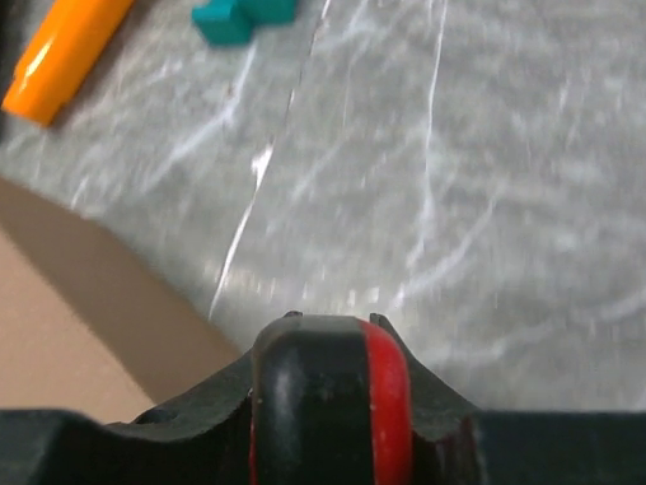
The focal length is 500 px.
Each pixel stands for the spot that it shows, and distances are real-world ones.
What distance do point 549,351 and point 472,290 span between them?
0.042m

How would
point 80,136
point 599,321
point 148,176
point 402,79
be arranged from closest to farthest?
point 599,321
point 402,79
point 148,176
point 80,136

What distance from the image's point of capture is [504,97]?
24.7 cm

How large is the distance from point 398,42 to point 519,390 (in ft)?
0.618

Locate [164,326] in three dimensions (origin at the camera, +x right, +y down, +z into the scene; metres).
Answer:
(-0.064, 0.034, 0.206)

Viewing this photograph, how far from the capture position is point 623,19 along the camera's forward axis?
0.793 ft

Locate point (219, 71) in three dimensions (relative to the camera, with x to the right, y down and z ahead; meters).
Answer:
(-0.060, -0.099, 0.299)

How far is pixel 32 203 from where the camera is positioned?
0.221 meters

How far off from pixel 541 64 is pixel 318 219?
0.446 feet

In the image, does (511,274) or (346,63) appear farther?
(346,63)

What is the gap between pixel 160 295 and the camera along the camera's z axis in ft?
0.792

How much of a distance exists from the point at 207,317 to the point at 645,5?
0.268m

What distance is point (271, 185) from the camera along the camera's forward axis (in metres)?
0.268

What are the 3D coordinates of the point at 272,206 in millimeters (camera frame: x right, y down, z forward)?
(-26, -18, 265)

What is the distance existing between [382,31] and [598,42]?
4.36 inches

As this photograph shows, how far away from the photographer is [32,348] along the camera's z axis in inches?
6.07

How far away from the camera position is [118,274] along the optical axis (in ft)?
0.734

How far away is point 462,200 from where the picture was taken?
238 millimetres

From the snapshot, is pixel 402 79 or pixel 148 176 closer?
pixel 402 79

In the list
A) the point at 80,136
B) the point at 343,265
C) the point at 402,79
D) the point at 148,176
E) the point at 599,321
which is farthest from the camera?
the point at 80,136

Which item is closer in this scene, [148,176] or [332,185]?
[332,185]

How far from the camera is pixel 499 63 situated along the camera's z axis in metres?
0.253

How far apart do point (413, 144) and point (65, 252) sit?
164 mm
